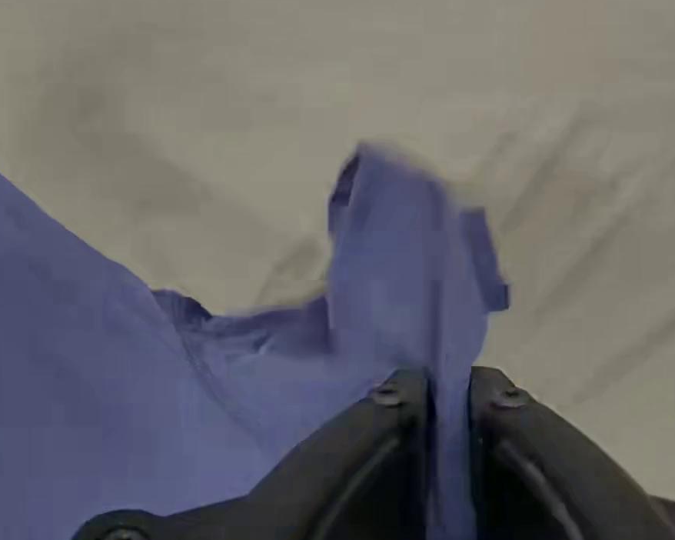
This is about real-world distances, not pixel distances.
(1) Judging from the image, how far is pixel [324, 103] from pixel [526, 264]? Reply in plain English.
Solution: A straight line from pixel [324, 103] to pixel [526, 264] would be 22.5 centimeters long.
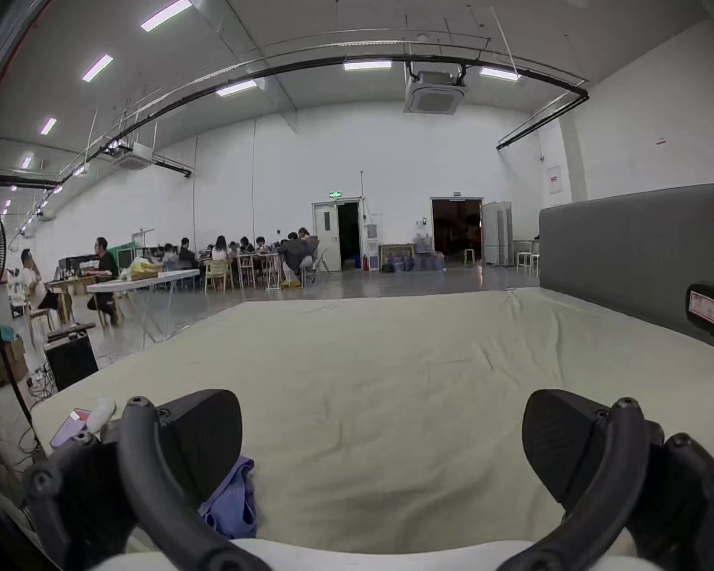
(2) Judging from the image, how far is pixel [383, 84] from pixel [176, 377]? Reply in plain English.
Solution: A straight line from pixel [383, 84] to pixel [176, 377] would be 766.8 centimeters long.
